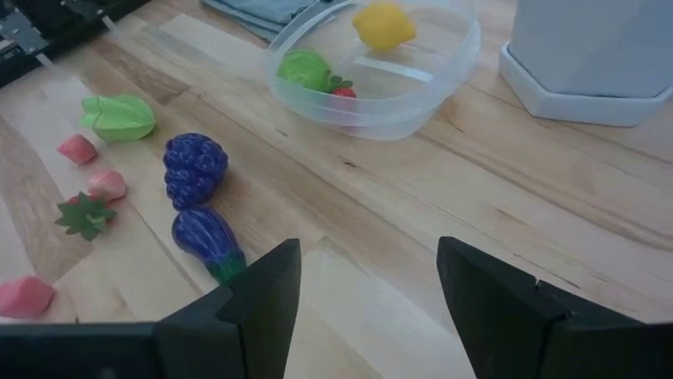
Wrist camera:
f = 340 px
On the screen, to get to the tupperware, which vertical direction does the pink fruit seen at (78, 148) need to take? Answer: up
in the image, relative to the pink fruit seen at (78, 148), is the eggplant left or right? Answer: right
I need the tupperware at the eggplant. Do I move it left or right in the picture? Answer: left
